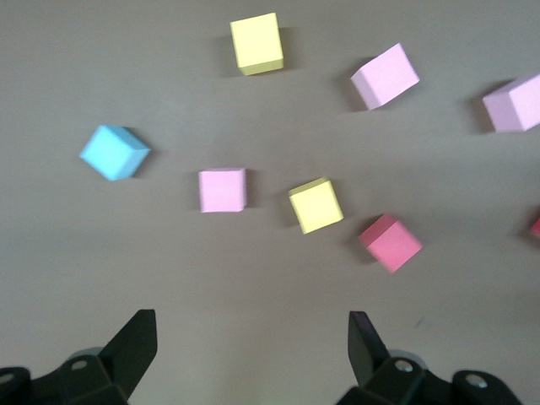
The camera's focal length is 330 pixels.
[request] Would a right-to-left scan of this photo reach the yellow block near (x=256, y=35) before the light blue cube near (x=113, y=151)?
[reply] yes
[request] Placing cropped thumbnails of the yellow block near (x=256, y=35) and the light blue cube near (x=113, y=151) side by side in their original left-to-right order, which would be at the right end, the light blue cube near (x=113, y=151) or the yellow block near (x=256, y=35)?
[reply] the yellow block
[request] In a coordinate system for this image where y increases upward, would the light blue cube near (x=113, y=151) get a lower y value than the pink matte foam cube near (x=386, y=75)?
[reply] yes
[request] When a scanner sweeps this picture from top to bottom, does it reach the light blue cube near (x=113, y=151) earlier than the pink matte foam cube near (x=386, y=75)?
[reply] no
